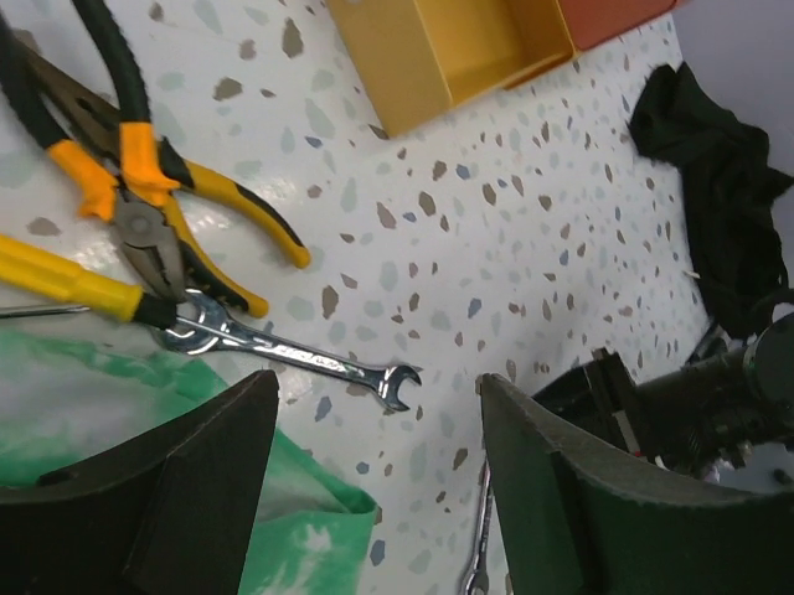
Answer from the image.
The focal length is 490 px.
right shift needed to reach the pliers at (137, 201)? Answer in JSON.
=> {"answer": false}
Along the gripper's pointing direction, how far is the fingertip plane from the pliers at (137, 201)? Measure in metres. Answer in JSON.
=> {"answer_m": 0.101}
